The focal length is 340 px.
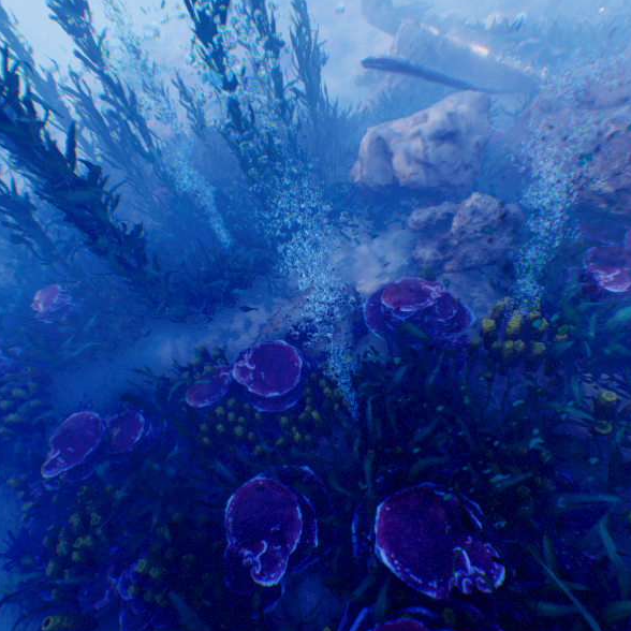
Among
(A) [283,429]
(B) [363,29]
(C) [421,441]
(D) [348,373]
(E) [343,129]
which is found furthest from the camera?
(B) [363,29]

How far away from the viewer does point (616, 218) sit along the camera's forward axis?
21.5ft

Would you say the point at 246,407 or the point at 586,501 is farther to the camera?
the point at 246,407

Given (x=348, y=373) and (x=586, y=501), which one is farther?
(x=348, y=373)

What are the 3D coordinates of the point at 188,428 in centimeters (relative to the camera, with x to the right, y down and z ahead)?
(-208, 185, 561)

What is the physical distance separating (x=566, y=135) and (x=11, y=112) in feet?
35.0

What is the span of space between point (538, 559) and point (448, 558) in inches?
28.1

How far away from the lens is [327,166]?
36.1 ft

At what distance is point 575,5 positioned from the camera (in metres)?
17.2

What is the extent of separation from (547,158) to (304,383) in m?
7.09

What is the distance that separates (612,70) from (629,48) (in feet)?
18.9

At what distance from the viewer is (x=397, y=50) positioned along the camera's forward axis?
12466mm

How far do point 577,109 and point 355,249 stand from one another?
18.4 ft

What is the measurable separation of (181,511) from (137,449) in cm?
143

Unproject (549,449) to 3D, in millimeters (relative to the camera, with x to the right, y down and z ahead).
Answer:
(2696, 1535, 3950)

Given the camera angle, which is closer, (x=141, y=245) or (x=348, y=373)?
(x=348, y=373)

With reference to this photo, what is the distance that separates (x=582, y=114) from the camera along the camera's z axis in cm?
725

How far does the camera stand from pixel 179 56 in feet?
76.7

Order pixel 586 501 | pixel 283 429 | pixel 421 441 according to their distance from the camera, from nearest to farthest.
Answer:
1. pixel 586 501
2. pixel 421 441
3. pixel 283 429

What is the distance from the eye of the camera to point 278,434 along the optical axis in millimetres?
5239

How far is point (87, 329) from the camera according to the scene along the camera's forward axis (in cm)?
724

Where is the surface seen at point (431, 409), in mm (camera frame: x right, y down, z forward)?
(1755, 1414, 5181)

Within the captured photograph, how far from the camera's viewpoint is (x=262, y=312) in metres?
7.74
